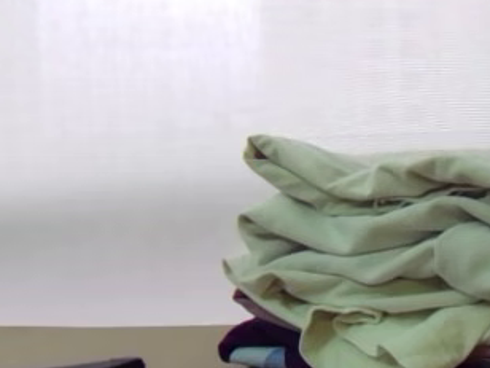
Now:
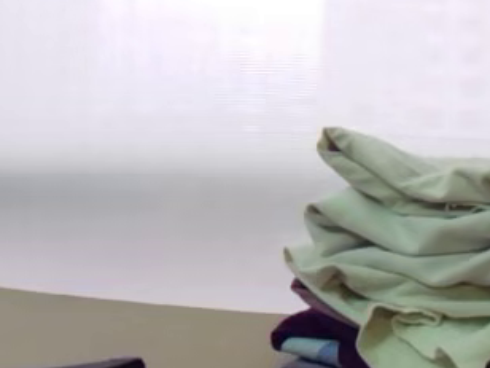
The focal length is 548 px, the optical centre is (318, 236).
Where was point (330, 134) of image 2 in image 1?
[255, 142]
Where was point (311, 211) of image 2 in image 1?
[243, 220]
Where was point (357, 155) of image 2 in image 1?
[283, 160]
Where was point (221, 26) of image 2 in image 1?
[147, 44]
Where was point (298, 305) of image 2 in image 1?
[242, 315]
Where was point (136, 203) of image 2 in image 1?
[78, 228]
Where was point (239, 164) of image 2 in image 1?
[176, 180]
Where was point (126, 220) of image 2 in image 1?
[71, 246]
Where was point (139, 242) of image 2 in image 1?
[85, 268]
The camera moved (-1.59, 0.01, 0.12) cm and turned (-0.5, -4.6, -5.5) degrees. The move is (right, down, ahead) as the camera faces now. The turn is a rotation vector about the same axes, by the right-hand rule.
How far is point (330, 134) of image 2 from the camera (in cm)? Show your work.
Same point in image 1: (255, 142)
Lens distortion: small
Without the rotation = (255, 142) rotated by (0.5, 4.6, 5.5) degrees = (309, 134)
Parallax in x = 309 - 330 = -21 px
Pixels from centre = 309 - 318 = -9 px
Depth = (focal length * move right - pixels from centre * move ahead) / parallax = (548 * (-1.59) - (-9) * 0.12) / (-21) = (-871.32 - (-1.08)) / (-21) = -870.24 / (-21) = 41.4 cm
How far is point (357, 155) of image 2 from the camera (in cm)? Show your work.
Same point in image 1: (283, 160)
Lens distortion: small
Without the rotation = (283, 160) rotated by (0.5, 4.6, 5.5) degrees = (335, 154)
Parallax in x = 335 - 357 = -22 px
Pixels from centre = 335 - 318 = 17 px
Depth = (focal length * move right - pixels from centre * move ahead) / parallax = (548 * (-1.59) - 17 * 0.12) / (-22) = (-871.32 - 2.04) / (-22) = -873.36 / (-22) = 39.7 cm
